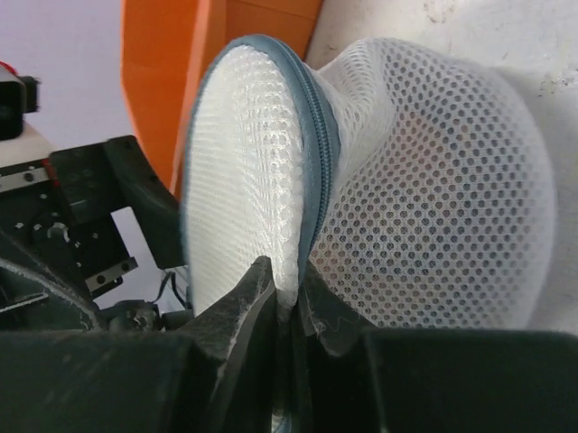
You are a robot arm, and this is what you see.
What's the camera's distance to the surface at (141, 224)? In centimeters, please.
roughly 27.5 cm

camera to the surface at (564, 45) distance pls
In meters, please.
roughly 0.171 m

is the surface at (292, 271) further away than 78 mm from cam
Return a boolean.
true

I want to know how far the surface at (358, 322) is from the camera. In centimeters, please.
roughly 8.4 cm

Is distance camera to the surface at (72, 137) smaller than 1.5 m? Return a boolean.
true

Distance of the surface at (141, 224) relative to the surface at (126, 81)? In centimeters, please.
roughly 39.6 cm

